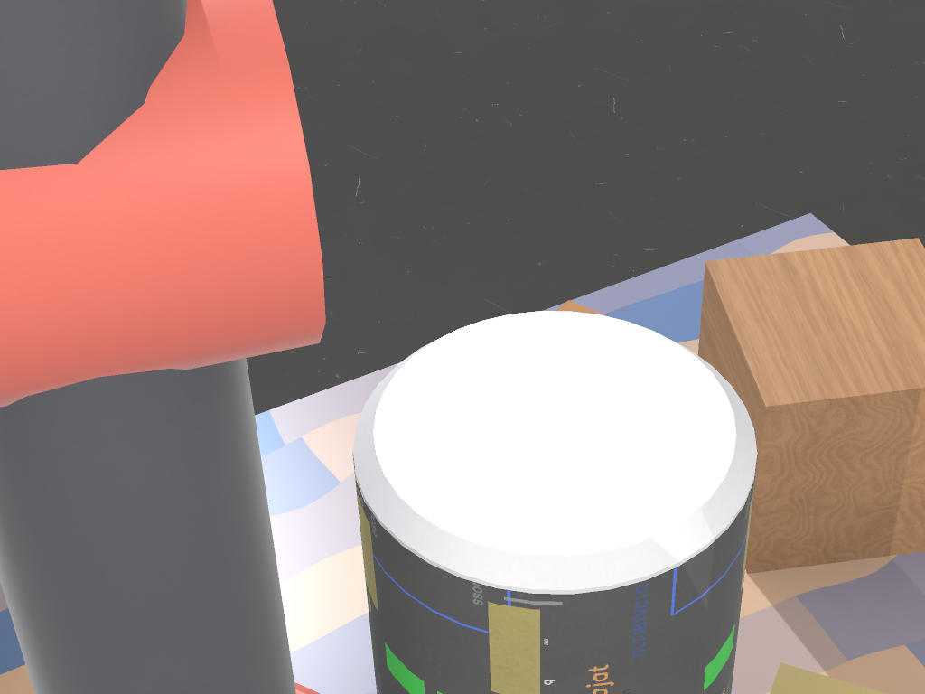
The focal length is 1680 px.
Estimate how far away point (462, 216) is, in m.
2.002
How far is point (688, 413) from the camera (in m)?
0.308
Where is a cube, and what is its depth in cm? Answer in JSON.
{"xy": [826, 396], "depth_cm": 39.0}
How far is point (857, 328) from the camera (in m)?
0.409
